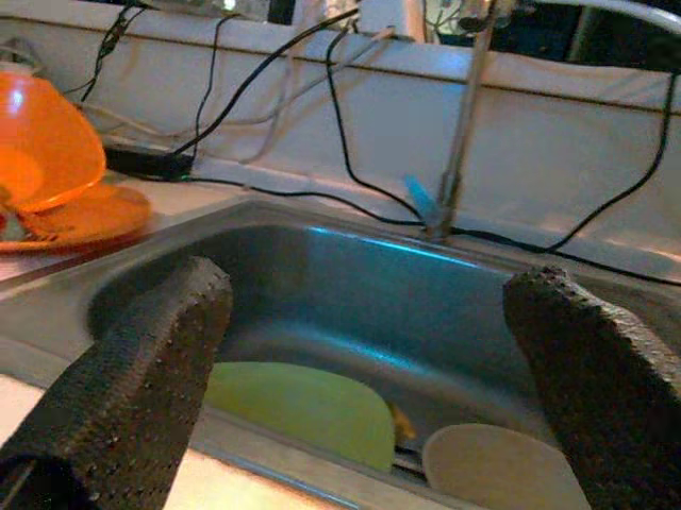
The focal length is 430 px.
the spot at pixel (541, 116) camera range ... 20.4 in
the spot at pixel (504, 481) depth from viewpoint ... 15.1 in
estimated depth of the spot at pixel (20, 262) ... 12.9 in
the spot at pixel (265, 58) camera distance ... 23.5 in
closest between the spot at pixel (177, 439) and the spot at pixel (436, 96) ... the spot at pixel (177, 439)
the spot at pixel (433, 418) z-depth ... 19.4 in
